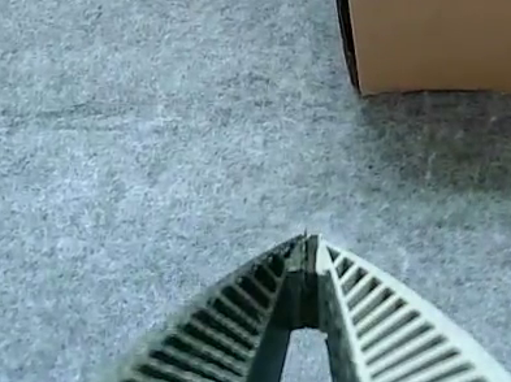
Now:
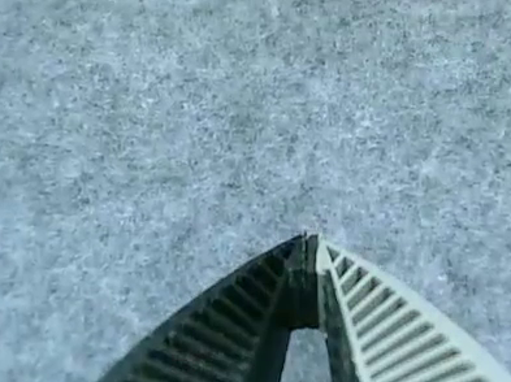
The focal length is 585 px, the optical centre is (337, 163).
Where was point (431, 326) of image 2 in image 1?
on the gripper
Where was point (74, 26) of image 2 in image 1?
[247, 248]
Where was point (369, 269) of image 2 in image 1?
on the gripper
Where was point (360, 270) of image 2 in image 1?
on the gripper
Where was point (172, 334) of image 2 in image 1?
on the gripper
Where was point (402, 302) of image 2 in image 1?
on the gripper
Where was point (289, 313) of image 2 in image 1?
on the gripper
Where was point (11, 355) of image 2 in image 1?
out of view
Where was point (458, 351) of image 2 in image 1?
on the gripper
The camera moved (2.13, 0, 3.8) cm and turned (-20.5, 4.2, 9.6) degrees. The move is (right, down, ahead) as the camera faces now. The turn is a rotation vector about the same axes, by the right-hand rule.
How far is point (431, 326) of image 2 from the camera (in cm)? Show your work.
Match in image 1: it moves with the camera, so can't triangulate
Estimated depth ≈ 9.7 cm
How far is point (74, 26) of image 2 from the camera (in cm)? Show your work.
Match in image 1: (247, 248)
Lens distortion: small
Corrected for the turn = (247, 248) rotated by (20.5, -4.2, -9.6) degrees = (199, 55)
Parallax in x = 199 − 74 = 125 px
Pixels from centre = 199 − 337 = -138 px
Depth = (focal length × move right − pixels from centre × move ahead) / parallax = (585 × 2.13 − (-138) × 3.8) / 125 = (1246.05 − (-524.4)) / 125 = 1770.45 / 125 = 14.2 cm
